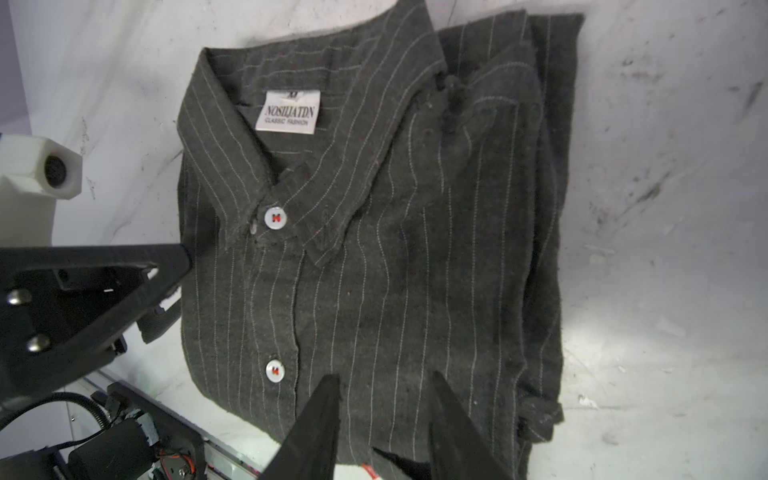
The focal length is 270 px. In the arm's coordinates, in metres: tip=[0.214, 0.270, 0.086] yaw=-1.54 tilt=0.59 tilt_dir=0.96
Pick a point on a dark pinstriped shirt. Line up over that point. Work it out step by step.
Dark pinstriped shirt: pixel (401, 282)
Going straight down, the gripper lands at: (414, 339)
Error right in the picture ~ -0.005 m
Error up in the picture ~ 0.025 m
Picture right, in the arm's axes = (cos(yaw), sin(yaw)) = (cos(-1.54), sin(-1.54)) = (0.031, -1.000)
Picture up, in the arm's axes = (-sin(yaw), cos(yaw)) = (1.000, 0.031)
Move = error right * picture right + error up * picture up = -0.005 * (0.031, -1.000) + 0.025 * (1.000, 0.031) = (0.025, 0.006) m
Goal = tip + move = (0.214, 0.270) + (0.025, 0.006) = (0.239, 0.276) m
Distance to move = sqrt(0.025**2 + 0.006**2) = 0.026 m
Lined up to begin with (within 0.02 m)? 0.026 >= 0.02, so no
